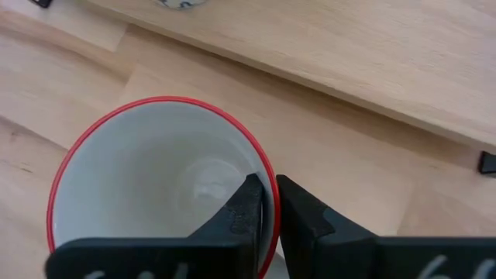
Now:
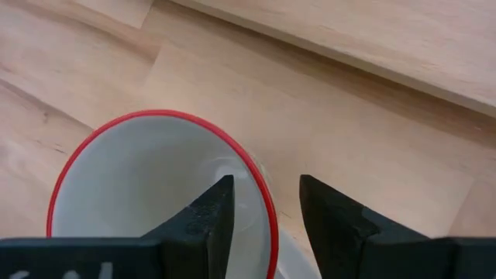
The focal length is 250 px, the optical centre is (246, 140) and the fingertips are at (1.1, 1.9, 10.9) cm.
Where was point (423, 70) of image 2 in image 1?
[363, 90]
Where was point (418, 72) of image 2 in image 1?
[358, 91]
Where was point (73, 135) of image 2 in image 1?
[42, 154]
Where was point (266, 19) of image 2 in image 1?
[229, 45]
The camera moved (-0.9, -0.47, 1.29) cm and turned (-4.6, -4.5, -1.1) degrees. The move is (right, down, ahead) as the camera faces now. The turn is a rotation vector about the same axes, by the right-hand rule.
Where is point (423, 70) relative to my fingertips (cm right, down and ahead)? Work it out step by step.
In image 1: (363, 90)
Lens distortion: small
Without the rotation = (363, 90) rotated by (4.6, 4.5, 1.1) degrees = (392, 69)
Disparity in x = 392 − 423 = -31 px
Pixels from centre = 392 − 246 = 146 px
Depth = (focal length × move right − pixels from centre × move ahead) / disparity = (250 × (-0.9) − 146 × 1.29) / (-31) = (-225 − 188.34) / (-31) = -413.34 / (-31) = 13.3 cm
Right of the camera = (x − centre x) × depth / focal length = (423 − 246) × 13.3 / 250 = 9.4 cm
Down from the camera = (y − centre y) × depth / focal length = (70 − 140) × 13.3 / 250 = -3.7 cm
Offset = (right, down, depth) − fingertips = (9.4, -3.7, 13.3) − (1.1, 1.9, 10.9) = (8.3, -5.6, 2.4) cm
Between the fingers? no
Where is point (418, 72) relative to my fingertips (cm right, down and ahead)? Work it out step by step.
In image 1: (358, 91)
Lens distortion: small
Without the rotation = (358, 91) rotated by (4.6, 4.5, 1.1) degrees = (386, 70)
Disparity in x = 386 − 418 = -32 px
Pixels from centre = 386 − 246 = 140 px
Depth = (focal length × move right − pixels from centre × move ahead) / disparity = (250 × (-0.9) − 140 × 1.29) / (-32) = (-225 − 180.6) / (-32) = -405.6 / (-32) = 12.7 cm
Right of the camera = (x − centre x) × depth / focal length = (418 − 246) × 12.7 / 250 = 8.7 cm
Down from the camera = (y − centre y) × depth / focal length = (72 − 140) × 12.7 / 250 = -3.5 cm
Offset = (right, down, depth) − fingertips = (8.7, -3.5, 12.7) − (1.1, 1.9, 10.9) = (7.6, -5.4, 1.8) cm
Between the fingers? no
